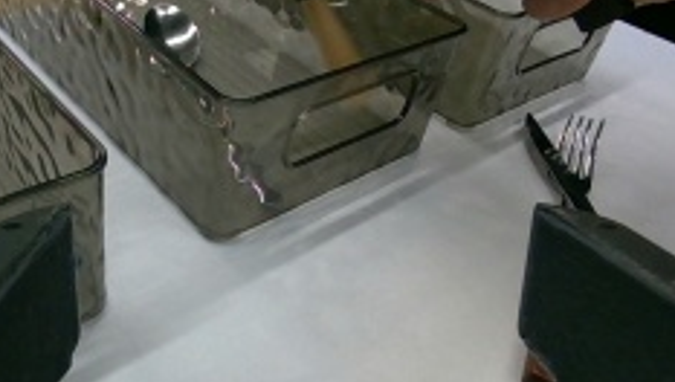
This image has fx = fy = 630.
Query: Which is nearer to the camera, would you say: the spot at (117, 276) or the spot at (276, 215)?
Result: The spot at (117, 276).
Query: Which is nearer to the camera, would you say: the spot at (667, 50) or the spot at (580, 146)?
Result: The spot at (580, 146).
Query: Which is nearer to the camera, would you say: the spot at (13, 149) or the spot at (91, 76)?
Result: The spot at (13, 149).
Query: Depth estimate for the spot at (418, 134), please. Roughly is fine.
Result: About 36 cm.
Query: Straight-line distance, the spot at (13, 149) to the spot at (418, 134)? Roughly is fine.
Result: About 21 cm.
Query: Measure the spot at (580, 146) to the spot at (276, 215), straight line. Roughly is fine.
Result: About 21 cm.
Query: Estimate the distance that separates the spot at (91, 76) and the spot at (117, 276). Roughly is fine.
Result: About 12 cm.
